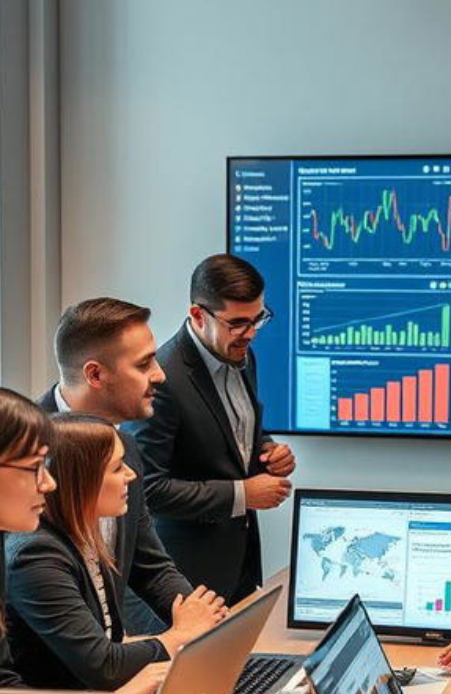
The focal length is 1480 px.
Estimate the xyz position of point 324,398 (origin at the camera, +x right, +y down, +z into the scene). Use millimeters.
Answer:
(344, 180, 5146)

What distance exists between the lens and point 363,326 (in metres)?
5.09

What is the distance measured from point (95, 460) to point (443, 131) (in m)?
2.96

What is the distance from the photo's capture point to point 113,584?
8.81ft

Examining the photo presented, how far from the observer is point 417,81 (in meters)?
5.13

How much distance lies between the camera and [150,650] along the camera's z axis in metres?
2.52

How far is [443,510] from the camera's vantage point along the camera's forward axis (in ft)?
9.39

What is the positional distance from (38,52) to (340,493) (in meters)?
2.93

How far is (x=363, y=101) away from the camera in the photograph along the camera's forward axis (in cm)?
519

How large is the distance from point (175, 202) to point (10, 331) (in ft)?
2.48

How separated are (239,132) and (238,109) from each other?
85mm

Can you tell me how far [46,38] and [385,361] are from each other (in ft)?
5.56

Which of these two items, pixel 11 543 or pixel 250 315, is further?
pixel 250 315

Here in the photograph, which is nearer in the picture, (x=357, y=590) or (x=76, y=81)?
(x=357, y=590)

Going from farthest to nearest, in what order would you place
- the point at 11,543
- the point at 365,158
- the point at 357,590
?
the point at 365,158 → the point at 357,590 → the point at 11,543

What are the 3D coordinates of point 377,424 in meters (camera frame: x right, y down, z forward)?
(0.53, 0.27, 5.11)

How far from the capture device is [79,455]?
2457mm

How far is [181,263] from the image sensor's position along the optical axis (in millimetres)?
5403

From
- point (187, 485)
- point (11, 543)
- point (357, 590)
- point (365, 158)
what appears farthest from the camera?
point (365, 158)

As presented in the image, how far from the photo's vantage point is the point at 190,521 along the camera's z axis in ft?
12.1

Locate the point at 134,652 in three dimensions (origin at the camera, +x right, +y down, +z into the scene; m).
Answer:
(-0.15, 0.51, 2.49)

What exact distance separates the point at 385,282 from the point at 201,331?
138 centimetres

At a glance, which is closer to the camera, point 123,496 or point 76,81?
point 123,496
